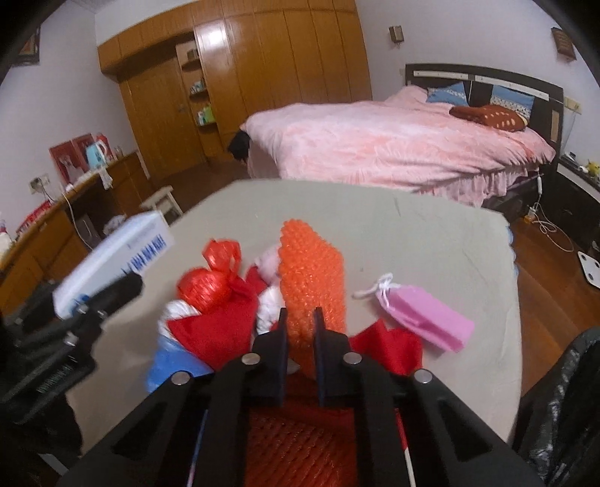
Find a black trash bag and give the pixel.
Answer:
(562, 412)

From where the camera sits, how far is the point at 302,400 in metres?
0.123

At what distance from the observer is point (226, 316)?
15.3cm

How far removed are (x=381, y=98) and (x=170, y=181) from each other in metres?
3.348

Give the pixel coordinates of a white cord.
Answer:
[384,285]

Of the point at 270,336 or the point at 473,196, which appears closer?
the point at 270,336

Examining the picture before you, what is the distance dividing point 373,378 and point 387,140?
68.0 cm

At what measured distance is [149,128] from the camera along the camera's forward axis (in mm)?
2502

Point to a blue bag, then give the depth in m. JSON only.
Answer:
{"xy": [168, 363], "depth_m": 0.124}

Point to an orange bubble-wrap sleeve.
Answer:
[311, 277]

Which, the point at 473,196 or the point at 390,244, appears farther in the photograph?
the point at 473,196

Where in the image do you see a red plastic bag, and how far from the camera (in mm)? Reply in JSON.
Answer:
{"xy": [204, 287], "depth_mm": 202}

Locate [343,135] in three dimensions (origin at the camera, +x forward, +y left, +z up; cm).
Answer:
(60.0, -12.6, 35.2)

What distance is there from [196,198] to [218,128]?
1190 millimetres

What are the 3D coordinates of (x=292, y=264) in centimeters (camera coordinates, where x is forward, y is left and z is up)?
(15.5, 0.5, -0.6)

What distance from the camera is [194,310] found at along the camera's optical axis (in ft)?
0.568

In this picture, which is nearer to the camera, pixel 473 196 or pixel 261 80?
pixel 473 196

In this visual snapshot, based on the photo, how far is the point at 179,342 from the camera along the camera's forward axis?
5.55 inches

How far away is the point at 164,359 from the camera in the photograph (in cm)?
12.9

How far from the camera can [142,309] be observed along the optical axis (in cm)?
24.7

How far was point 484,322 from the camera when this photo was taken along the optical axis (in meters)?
0.154
